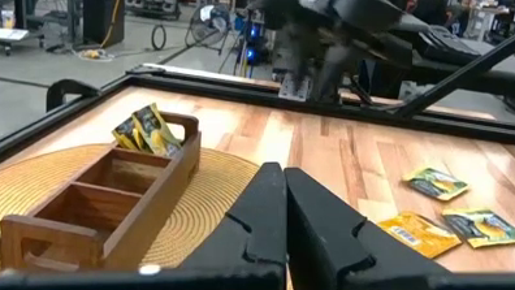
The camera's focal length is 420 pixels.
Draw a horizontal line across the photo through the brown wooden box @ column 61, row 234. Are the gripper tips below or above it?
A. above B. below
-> A
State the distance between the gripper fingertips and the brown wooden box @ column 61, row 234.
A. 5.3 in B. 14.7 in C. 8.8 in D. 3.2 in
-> C
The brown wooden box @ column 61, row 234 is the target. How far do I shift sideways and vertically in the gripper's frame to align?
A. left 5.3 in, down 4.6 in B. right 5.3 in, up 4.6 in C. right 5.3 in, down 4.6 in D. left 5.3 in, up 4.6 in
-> A
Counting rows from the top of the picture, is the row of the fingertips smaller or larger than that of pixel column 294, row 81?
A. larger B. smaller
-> A
